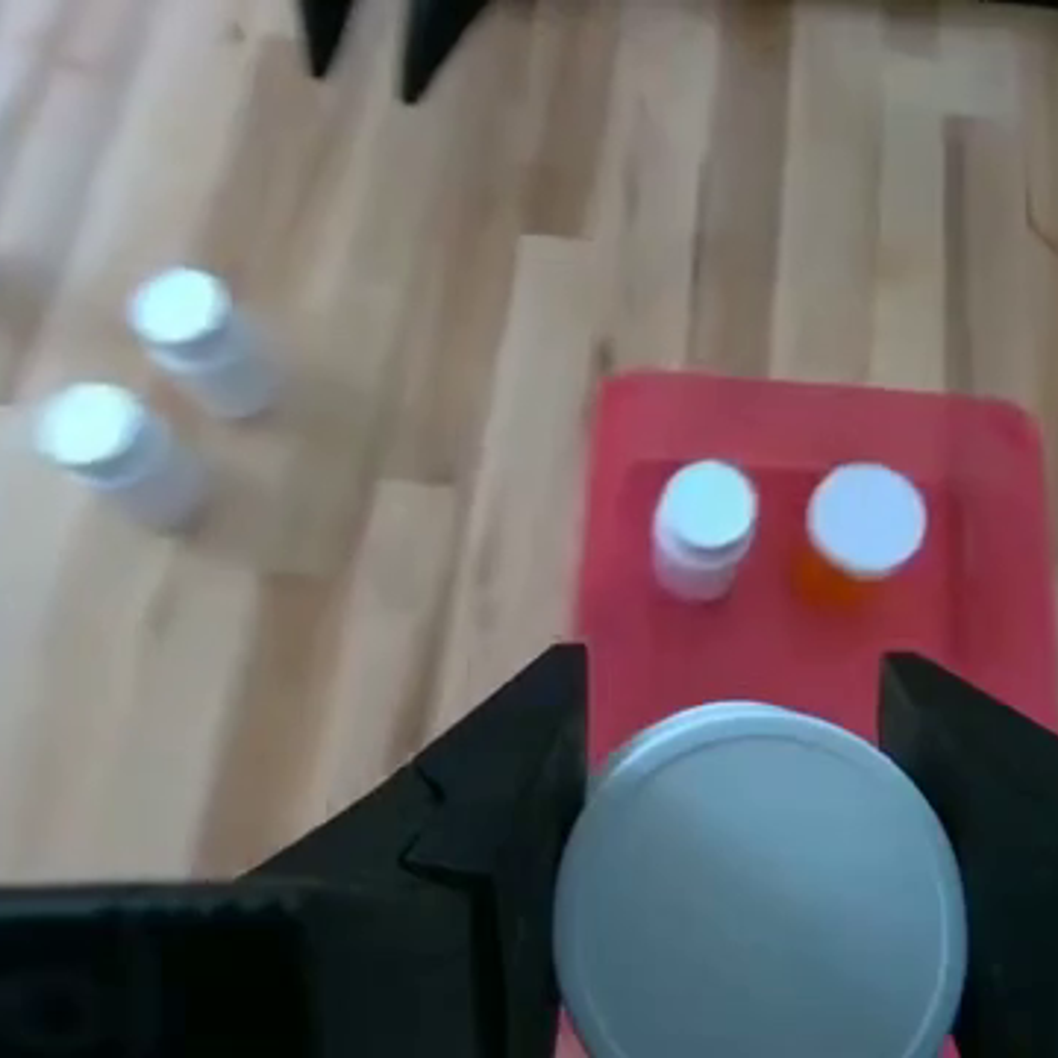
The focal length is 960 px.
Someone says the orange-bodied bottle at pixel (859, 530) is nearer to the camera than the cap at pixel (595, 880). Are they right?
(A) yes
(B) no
(B) no
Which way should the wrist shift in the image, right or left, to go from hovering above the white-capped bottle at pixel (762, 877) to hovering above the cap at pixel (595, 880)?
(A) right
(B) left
(B) left
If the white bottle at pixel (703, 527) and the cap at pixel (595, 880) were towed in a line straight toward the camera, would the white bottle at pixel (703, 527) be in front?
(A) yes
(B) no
(B) no
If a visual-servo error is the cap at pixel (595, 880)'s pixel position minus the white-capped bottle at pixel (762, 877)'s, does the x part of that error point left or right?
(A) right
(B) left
(B) left
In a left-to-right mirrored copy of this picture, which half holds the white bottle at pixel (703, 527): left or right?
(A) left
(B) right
(A) left
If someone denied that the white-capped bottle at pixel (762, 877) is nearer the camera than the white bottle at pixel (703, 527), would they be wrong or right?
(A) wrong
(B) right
(A) wrong
